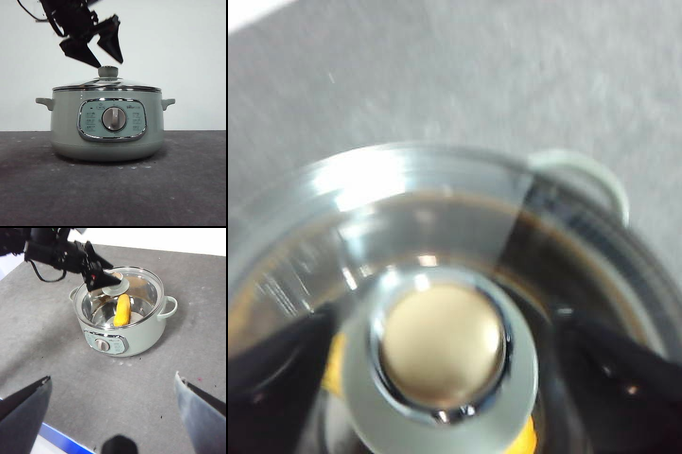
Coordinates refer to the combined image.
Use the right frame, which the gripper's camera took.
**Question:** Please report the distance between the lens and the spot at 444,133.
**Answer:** About 42.6 cm.

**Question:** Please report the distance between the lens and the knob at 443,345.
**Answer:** About 13.1 cm.

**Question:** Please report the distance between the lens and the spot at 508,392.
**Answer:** About 14.7 cm.

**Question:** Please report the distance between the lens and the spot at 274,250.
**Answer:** About 20.7 cm.

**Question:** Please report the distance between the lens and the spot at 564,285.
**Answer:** About 24.7 cm.

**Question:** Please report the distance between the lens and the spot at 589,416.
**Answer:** About 10.8 cm.

